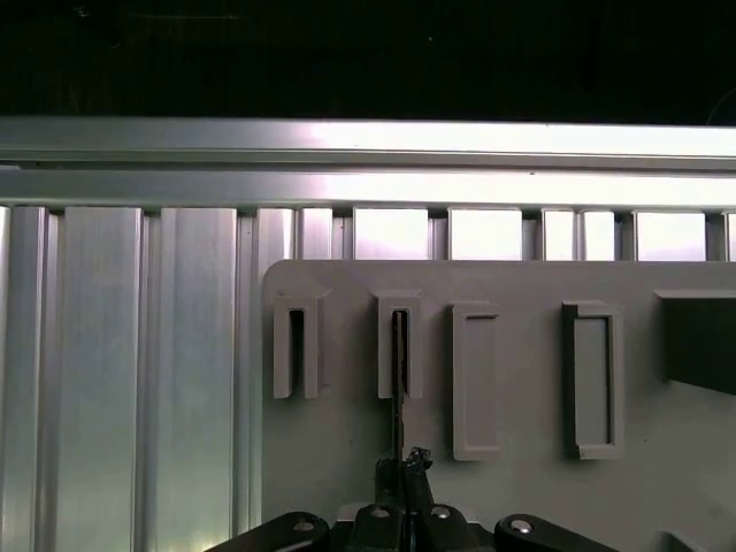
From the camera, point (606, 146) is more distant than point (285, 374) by 1.4 inches.
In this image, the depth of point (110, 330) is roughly 7.2 inches.
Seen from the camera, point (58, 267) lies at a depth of 7.3 inches.
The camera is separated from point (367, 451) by 7.1 inches.
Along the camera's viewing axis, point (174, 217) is 7.3 inches out.
